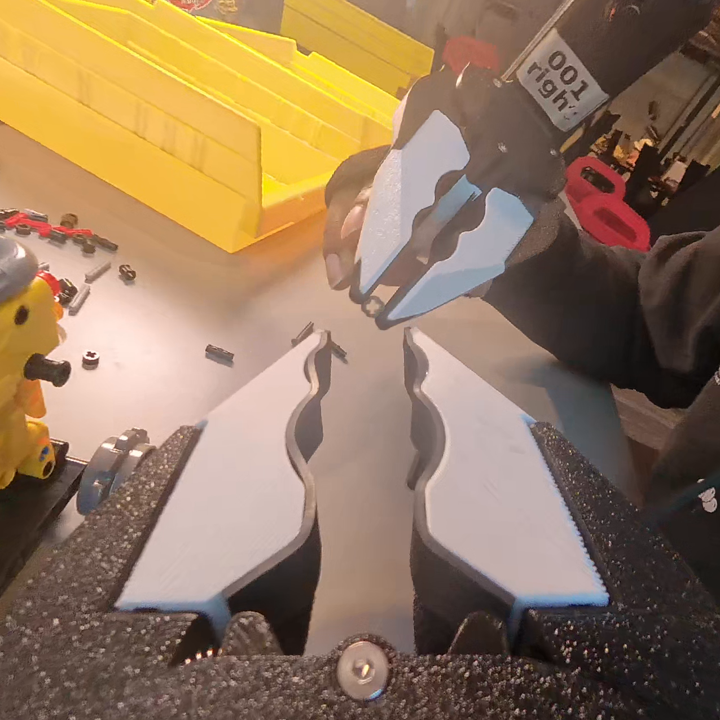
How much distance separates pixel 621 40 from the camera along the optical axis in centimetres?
18.9

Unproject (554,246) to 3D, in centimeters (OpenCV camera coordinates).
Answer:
(15.4, -8.7, 35.7)

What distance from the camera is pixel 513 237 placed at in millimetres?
198

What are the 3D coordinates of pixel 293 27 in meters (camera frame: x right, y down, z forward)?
(-0.128, -0.653, 0.944)

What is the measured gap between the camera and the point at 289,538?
7.1 centimetres

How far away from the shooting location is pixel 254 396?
0.342ft

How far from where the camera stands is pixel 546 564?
0.215ft

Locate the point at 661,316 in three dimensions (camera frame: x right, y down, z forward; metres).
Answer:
(0.263, -0.036, 0.387)

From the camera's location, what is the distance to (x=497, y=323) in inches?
18.61

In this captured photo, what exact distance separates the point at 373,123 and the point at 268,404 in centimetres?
44.7

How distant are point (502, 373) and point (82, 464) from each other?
12.74 inches

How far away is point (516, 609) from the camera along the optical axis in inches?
2.38

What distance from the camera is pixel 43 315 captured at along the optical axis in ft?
0.40

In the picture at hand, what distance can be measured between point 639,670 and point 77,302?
0.29 meters

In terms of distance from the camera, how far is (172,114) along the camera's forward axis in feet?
1.05
